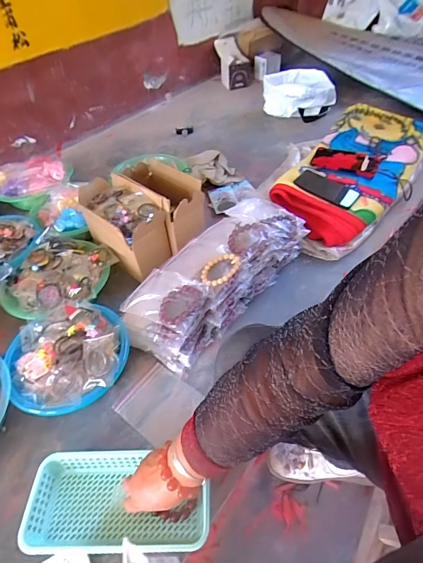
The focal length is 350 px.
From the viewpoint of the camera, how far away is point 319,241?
87.9cm

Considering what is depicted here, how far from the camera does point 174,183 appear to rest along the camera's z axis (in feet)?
2.976

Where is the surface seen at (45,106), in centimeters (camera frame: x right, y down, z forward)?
(-61.9, -65.3, 130.4)

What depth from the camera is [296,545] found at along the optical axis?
65.4cm

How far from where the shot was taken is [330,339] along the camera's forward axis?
0.303 m

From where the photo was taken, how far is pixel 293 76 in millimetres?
1384

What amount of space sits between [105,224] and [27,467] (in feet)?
1.578

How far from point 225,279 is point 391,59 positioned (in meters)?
1.507

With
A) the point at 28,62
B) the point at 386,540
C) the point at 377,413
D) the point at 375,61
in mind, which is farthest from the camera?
the point at 375,61

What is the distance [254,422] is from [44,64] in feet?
4.638

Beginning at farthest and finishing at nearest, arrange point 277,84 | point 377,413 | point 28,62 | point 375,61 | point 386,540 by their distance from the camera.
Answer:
point 375,61 → point 277,84 → point 28,62 → point 386,540 → point 377,413

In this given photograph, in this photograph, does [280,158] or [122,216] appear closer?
[122,216]

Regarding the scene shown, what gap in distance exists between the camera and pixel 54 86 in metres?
1.303

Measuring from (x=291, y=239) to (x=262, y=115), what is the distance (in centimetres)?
87.1

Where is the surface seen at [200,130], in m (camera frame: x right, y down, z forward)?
(-0.044, -0.604, 1.398)

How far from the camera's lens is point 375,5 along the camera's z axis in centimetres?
165.9

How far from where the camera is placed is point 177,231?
0.831 meters

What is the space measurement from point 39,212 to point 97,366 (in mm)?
571

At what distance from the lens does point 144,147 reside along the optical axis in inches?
60.49

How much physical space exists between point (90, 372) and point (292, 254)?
53.7cm

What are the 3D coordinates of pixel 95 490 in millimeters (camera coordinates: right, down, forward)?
(-185, 335, 560)

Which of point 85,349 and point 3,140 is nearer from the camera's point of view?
point 85,349

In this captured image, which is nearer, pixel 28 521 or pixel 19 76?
pixel 28 521
